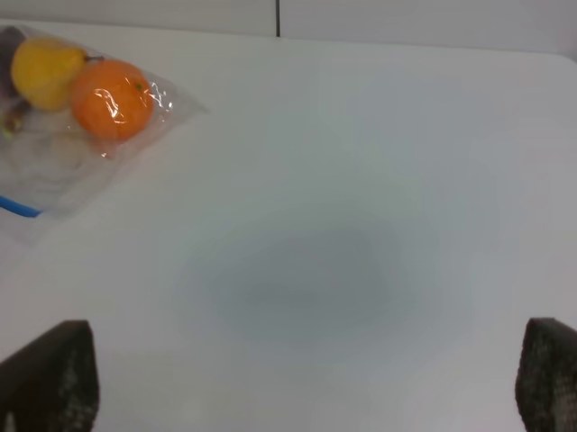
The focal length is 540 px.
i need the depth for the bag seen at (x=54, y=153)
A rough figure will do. Maybe 528 millimetres.
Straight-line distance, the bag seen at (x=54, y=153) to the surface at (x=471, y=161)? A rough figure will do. That's roughly 398 millimetres.
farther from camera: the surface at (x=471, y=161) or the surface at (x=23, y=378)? The surface at (x=471, y=161) is farther.
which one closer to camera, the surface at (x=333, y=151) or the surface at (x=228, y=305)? The surface at (x=228, y=305), by the look of it.
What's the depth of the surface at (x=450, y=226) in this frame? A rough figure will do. That's 461 millimetres.
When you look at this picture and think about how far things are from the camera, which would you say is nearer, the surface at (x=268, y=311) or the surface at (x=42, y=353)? Should be the surface at (x=42, y=353).
